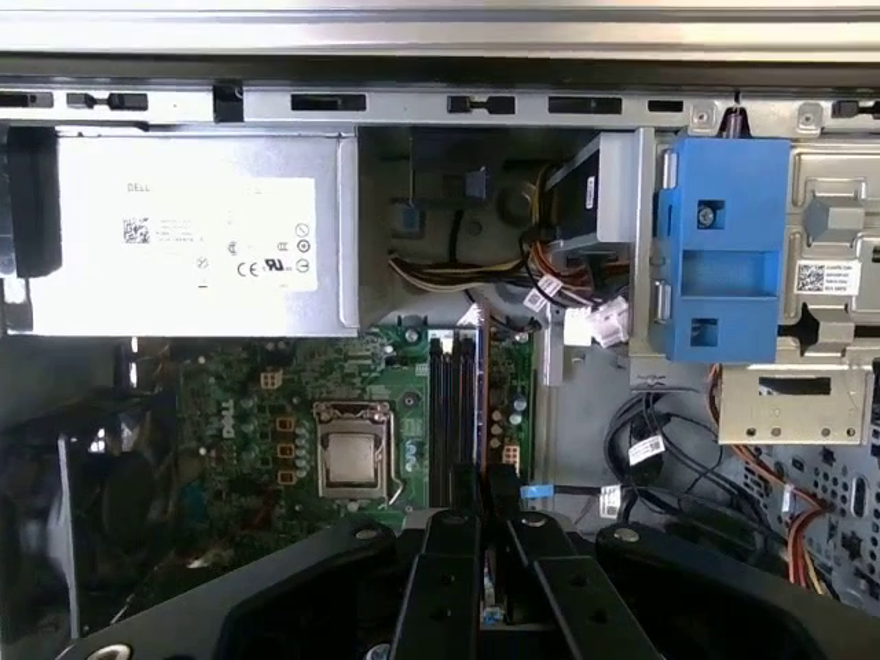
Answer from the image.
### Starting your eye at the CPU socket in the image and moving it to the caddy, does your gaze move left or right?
right

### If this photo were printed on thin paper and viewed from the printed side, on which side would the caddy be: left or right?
right

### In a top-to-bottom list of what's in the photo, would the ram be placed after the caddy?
yes

